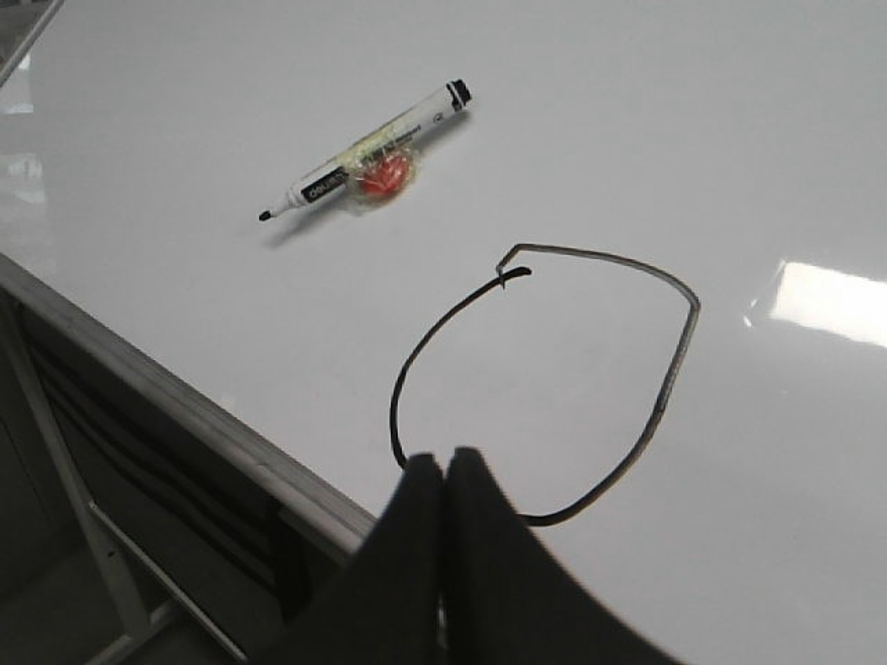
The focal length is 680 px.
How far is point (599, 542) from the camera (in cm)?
27.4
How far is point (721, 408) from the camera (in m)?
0.274
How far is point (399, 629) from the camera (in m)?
0.067
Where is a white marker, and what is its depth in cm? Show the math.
Location: (441, 104)
Edge pixels: (261, 219), (467, 89)
Size in pixels = sqrt((467 - 261)**2 + (219 - 89)**2) = 244 px
Actual size ~ 14.1 cm
Distance = focal length * actual size / size in pixels = 680 * 14.1 / 244 = 39.3 cm
